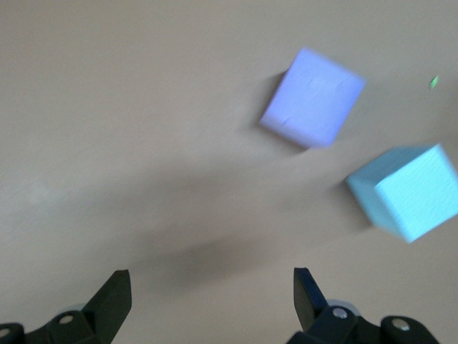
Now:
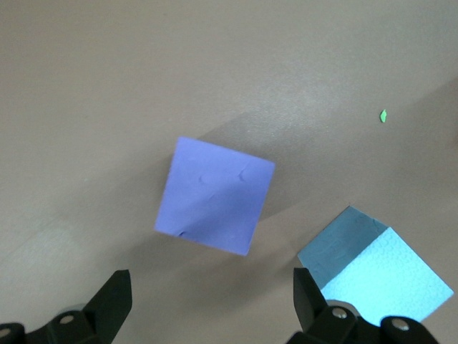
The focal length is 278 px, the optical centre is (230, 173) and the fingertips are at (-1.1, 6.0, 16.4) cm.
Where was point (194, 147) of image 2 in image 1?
[310, 59]
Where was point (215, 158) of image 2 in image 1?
[323, 69]
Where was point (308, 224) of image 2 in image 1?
[358, 157]
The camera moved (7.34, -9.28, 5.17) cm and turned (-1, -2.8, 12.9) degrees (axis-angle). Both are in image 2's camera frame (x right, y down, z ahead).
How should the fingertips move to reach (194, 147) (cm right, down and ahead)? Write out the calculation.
Match in image 1: (310, 59)
Lens distortion: small
Corrected for the turn = (310, 59) rotated by (1, 2.8, -12.9) degrees = (297, 35)
Disparity in y = 35 - 147 = -112 px
Pixels from centre = 35 - 173 = -138 px
Depth = (focal length * move down - pixels from centre * move ahead) / disparity = (278 * (-9.28) - (-138) * 5.17) / (-112) = (-2579.84 - (-713.46)) / (-112) = -1866.38 / (-112) = 16.7 cm
Right of the camera = (x - centre x) * depth / focal length = (194 - 230) * 16.7 / 278 = -2.2 cm
Down from the camera = (y - centre y) * depth / focal length = (147 - 173) * 16.7 / 278 = -1.6 cm
Offset = (right, down, depth) - fingertips = (-2.2, -1.6, 16.7) - (-1.1, 6.0, 16.4) = (-1.1, -7.6, 0.3) cm
Between the fingers? no
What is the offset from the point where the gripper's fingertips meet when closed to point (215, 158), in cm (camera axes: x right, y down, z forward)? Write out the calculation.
Match in image 1: (323, 69)
Lens distortion: small
Corrected for the turn = (323, 69) rotated by (1, 2.8, -12.9) degrees = (312, 42)
Disparity in y = 42 - 158 = -116 px
Pixels from centre = 42 - 173 = -131 px
Depth = (focal length * move down - pixels from centre * move ahead) / disparity = (278 * (-9.28) - (-131) * 5.17) / (-116) = (-2579.84 - (-677.27)) / (-116) = -1902.57 / (-116) = 16.4 cm
Right of the camera = (x - centre x) * depth / focal length = (215 - 230) * 16.4 / 278 = -0.9 cm
Down from the camera = (y - centre y) * depth / focal length = (158 - 173) * 16.4 / 278 = -0.9 cm
Offset = (right, down, depth) - fingertips = (-0.9, -0.9, 16.4) - (-1.1, 6.0, 16.4) = (0.2, -6.9, 0.0) cm
Between the fingers? no
